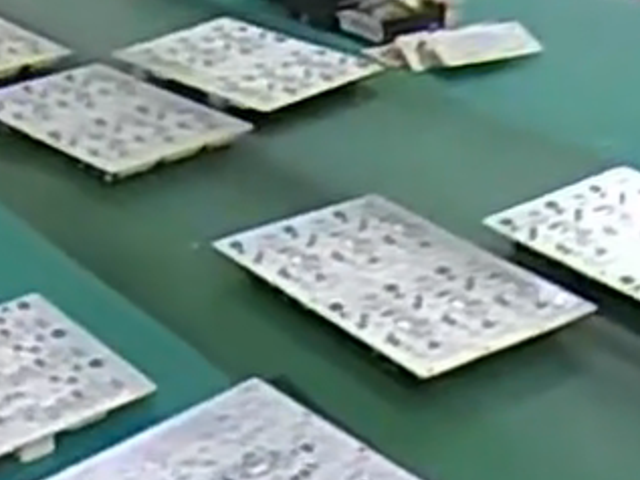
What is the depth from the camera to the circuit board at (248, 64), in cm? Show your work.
Opposite edges: (114, 54), (382, 69)
Physical span across the view ≈ 23.4 cm
Span in pixels = √((382 - 114)² + (69 - 54)²) = 268 px
Focal length ≈ 1330 px
Distance = focal length · physical span / span in pixels = 1330 · 23.4 / 268 = 116.1 cm
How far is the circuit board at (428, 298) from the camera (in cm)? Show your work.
Opposite edges: (214, 243), (594, 310)
Physical span across the view ≈ 24.0 cm
Span in pixels = √((594 - 214)² + (310 - 243)²) = 386 px
Distance = focal length · physical span / span in pixels = 1330 · 24.0 / 386 = 82.7 cm
